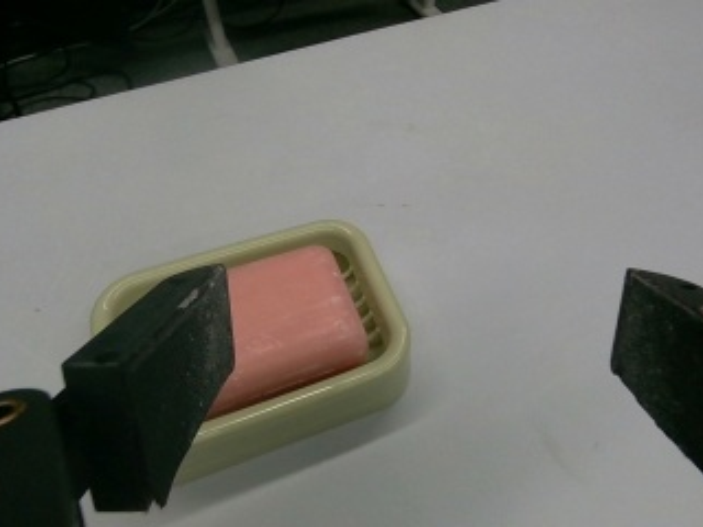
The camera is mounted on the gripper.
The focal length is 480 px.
What's the camera depth reading for the cream ribbed soap dish located at column 378, row 383? No need to be exact. Answer: Approximately 19 cm.
how far away is point column 389, row 86 from the camera in this shot
No need to be exact. Answer: Approximately 34 cm.
Point column 247, row 119 from point column 275, row 23, distance? No need to be exact. Answer: Approximately 132 cm.
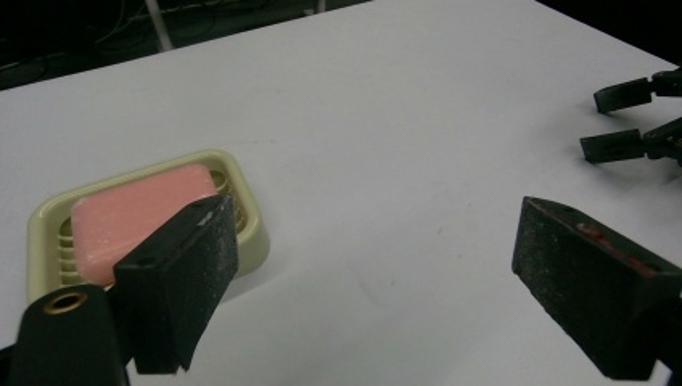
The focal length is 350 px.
What's the camera depth reading for the dish located at column 250, row 230? No need to be exact. Answer: Approximately 20 cm.
how far away is the soap located at column 132, row 213 from the camera in this shot
No need to be exact. Answer: Approximately 19 cm.
Point column 206, row 174 from the dish located at column 250, row 230, distance? No need to be exact. Answer: Approximately 4 cm.
